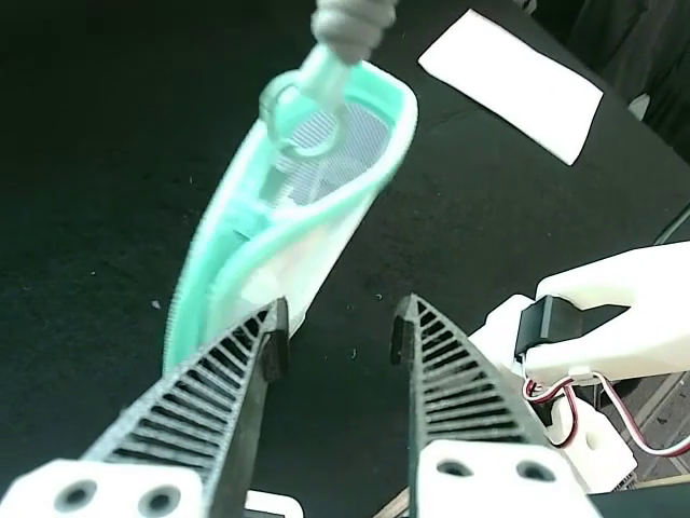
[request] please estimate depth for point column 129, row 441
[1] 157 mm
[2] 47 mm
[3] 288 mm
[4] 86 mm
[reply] 4
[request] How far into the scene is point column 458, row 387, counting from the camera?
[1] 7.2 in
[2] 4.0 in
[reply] 2
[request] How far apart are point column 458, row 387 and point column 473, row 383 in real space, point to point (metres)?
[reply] 0.004 m
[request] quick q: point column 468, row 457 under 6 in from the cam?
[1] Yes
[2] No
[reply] 1
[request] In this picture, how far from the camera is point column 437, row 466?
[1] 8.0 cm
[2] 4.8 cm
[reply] 1
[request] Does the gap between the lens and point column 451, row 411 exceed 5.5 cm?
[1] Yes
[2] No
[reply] 1
